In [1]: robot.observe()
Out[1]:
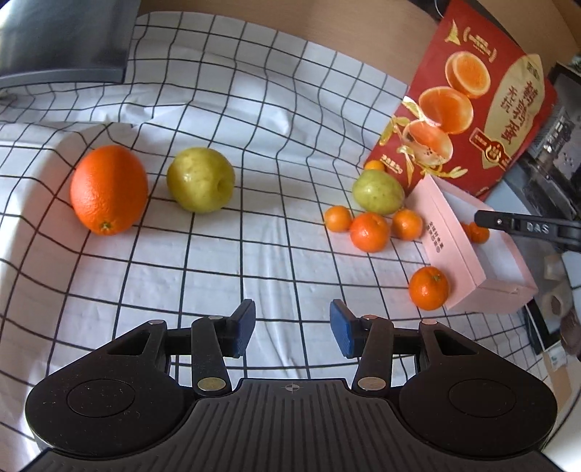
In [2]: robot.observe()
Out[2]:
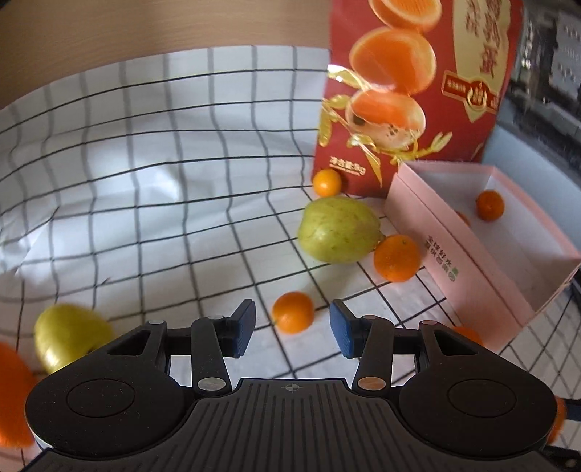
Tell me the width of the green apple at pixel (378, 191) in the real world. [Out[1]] Roughly 6.6 centimeters.
